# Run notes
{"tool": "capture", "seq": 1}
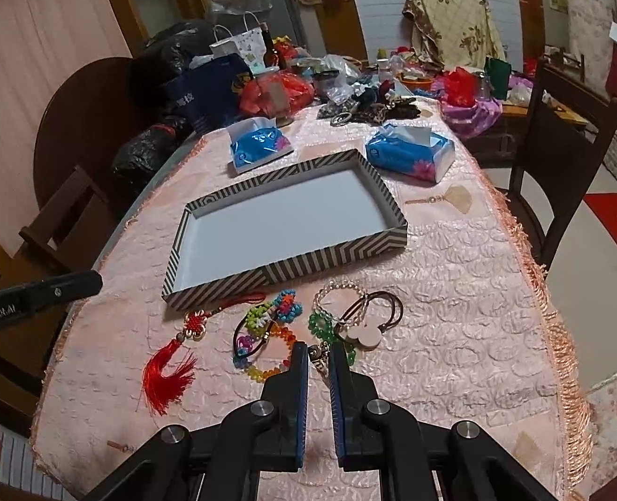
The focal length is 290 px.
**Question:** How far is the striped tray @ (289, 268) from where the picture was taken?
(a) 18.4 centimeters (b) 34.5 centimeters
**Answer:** b

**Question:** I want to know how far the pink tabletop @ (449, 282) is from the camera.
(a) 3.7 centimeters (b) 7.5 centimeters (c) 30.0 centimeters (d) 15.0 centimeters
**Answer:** c

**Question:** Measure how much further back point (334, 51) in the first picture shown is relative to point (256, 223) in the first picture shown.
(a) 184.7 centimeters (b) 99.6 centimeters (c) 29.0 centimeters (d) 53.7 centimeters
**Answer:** a

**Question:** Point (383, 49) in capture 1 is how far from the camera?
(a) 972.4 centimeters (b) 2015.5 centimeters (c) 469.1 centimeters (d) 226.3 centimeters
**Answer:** d

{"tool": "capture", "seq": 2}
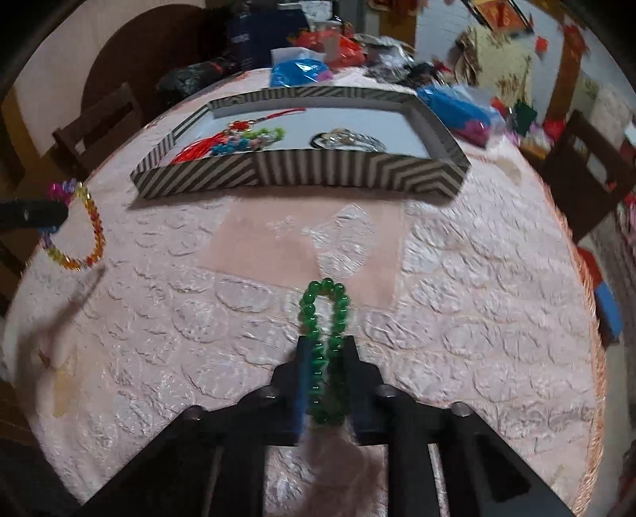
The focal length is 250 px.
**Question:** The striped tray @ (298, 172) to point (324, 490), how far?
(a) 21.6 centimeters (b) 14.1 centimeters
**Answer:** a

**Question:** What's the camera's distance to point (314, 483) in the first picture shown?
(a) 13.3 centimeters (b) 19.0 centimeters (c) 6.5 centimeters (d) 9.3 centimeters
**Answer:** b

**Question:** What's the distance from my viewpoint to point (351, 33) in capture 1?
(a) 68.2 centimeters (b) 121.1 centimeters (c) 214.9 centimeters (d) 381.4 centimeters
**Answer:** c

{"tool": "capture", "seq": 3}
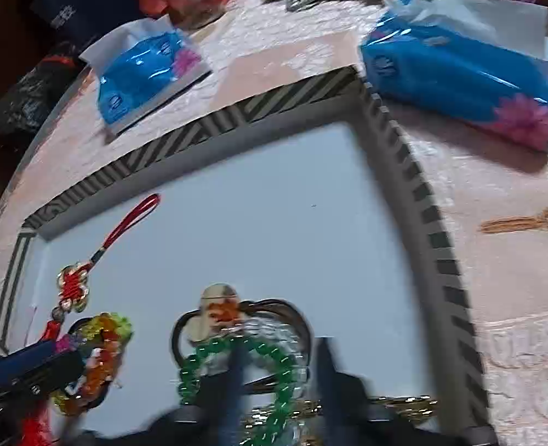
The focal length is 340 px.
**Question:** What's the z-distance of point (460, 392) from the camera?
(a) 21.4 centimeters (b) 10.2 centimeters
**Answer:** b

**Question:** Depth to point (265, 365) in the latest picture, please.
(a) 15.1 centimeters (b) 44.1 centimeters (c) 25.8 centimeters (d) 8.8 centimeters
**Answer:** a

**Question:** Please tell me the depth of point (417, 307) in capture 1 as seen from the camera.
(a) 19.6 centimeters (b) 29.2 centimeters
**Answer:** b

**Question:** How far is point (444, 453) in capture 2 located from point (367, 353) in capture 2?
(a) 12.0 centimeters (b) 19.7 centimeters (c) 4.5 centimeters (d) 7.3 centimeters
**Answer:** d

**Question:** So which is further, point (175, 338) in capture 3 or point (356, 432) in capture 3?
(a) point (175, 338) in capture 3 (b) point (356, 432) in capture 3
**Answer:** a

